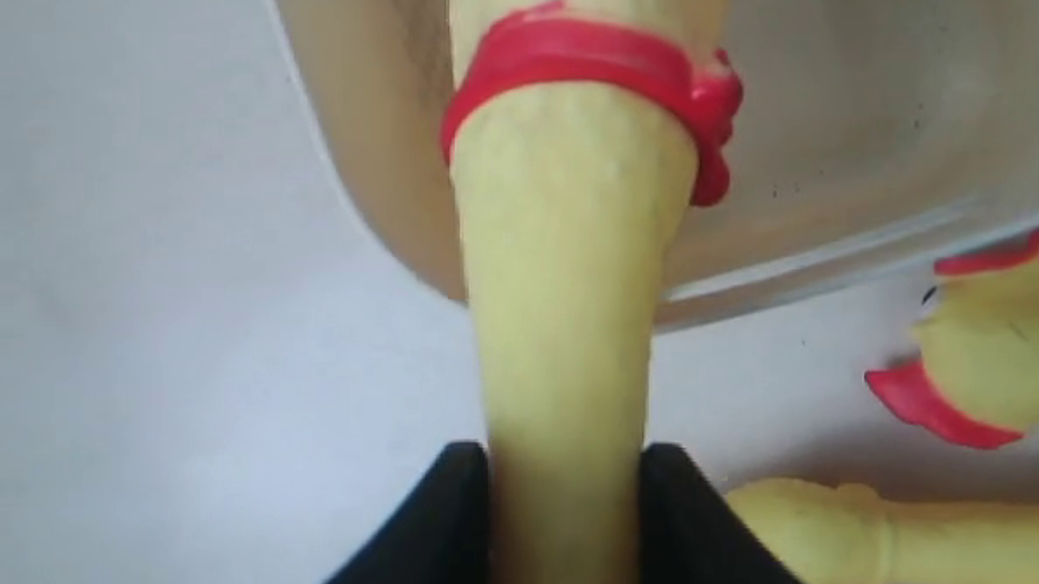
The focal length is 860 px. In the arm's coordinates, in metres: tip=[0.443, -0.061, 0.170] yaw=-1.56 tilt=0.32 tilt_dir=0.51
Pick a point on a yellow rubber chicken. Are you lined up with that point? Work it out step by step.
Yellow rubber chicken: pixel (1020, 338)
Spot straight below the gripper: (569, 503)
Offset right in the image ≈ 0.110 m
Offset up in the image ≈ 0.005 m
Image right, in the arm's axes = (cos(yaw), sin(yaw)) = (cos(-1.56), sin(-1.56)) = (0.011, -1.000)
Image up, in the arm's axes = (-sin(yaw), cos(yaw)) = (1.000, 0.011)
Move = offset right × image right + offset up × image up = 0.110 × (0.011, -1.000) + 0.005 × (1.000, 0.011) = (0.006, -0.110) m
Target = tip + move = (0.443, -0.061) + (0.006, -0.110) = (0.449, -0.171) m
Distance to move = √(0.006² + (-0.110)²) = 0.110 m
Lined up (within 0.02 m)? 0.110 ≥ 0.02, so no
